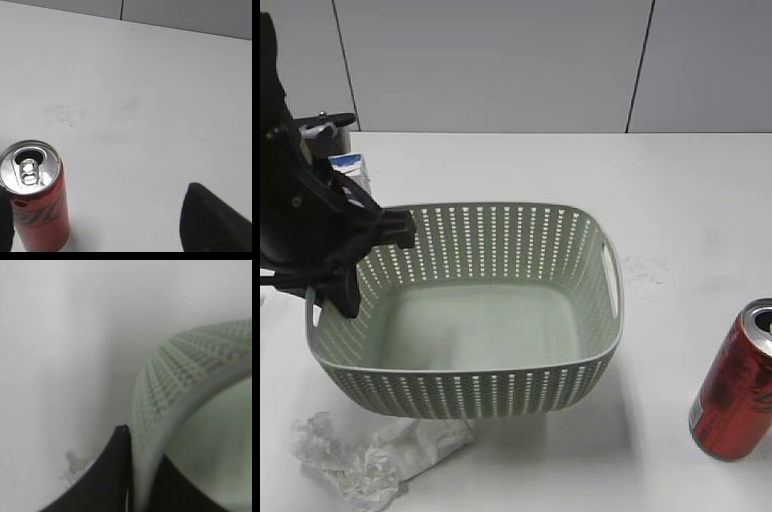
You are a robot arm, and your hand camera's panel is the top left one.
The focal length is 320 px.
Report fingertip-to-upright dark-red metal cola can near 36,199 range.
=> 0.141 meters
